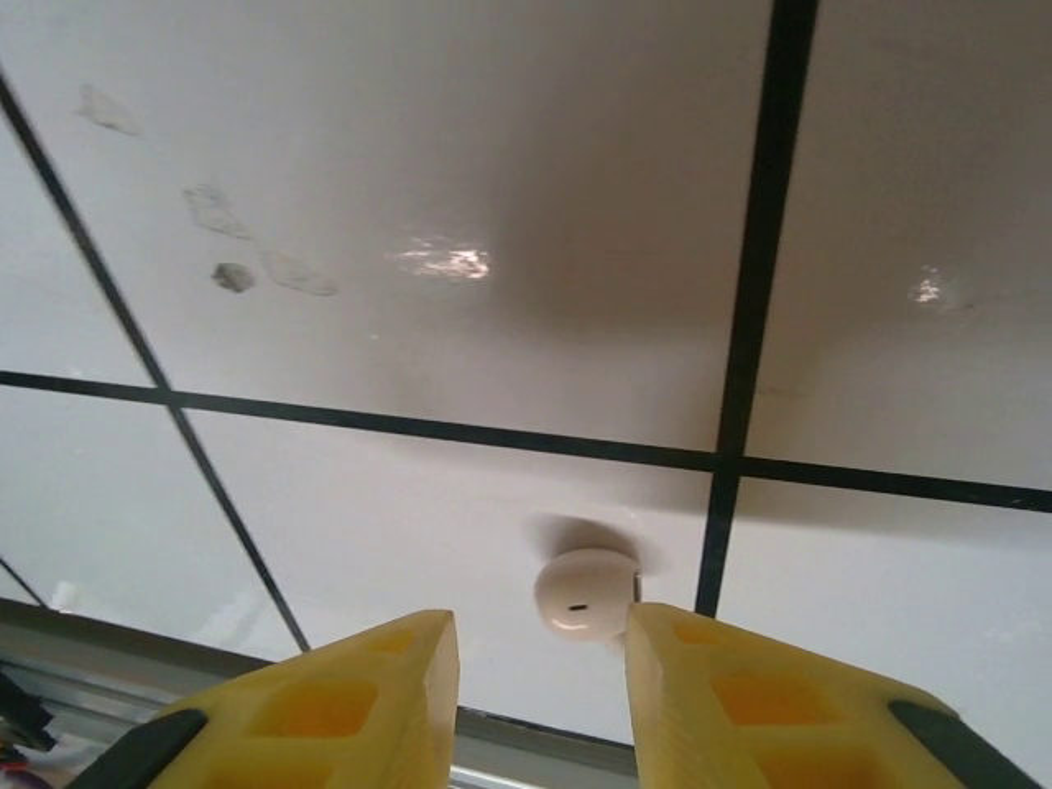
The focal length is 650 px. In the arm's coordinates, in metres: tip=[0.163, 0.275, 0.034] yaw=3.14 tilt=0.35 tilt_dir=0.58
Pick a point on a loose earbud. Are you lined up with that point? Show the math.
Loose earbud: pixel (584, 592)
Spot straight below the gripper: (578, 520)
Error right in the picture ≈ 0.004 m
Error up in the picture ≈ -0.006 m
Picture right, in the arm's axes = (cos(yaw), sin(yaw)) = (cos(3.14), sin(3.14)) = (-1.000, 0.002)
Picture up, in the arm's axes = (-sin(yaw), cos(yaw)) = (-0.002, -1.000)
Move = error right · picture right + error up · picture up = 0.004 · (-1.000, 0.002) + (-0.006) · (-0.002, -1.000) = (-0.004, 0.006) m
New position = tip + move = (0.163, 0.275) + (-0.004, 0.006) = (0.159, 0.281) m
Length of the move = √((-0.004)² + 0.006²) = 0.007 m
Lined up (within 0.02 m)? 0.007 < 0.02, so yes
